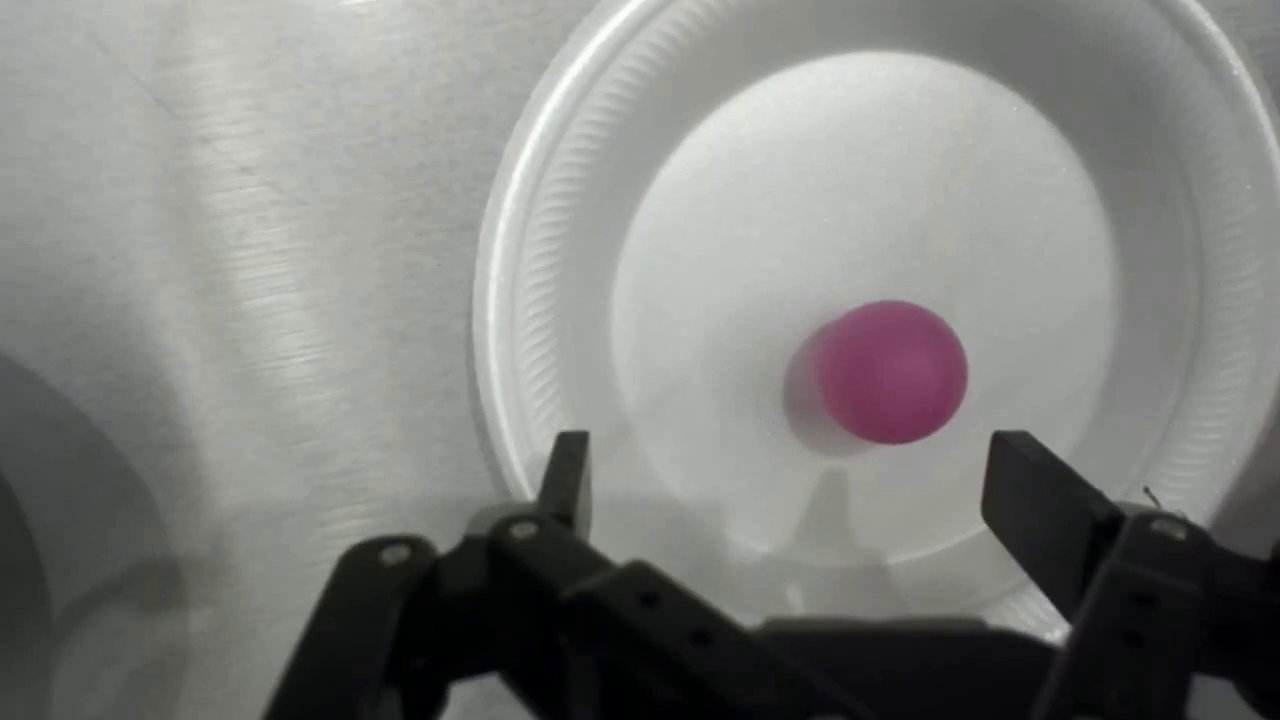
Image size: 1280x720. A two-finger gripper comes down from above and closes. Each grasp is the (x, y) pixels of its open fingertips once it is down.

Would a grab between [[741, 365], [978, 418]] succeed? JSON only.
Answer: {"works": true}

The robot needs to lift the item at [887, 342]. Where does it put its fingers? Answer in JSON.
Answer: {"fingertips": [[818, 449], [924, 266]]}

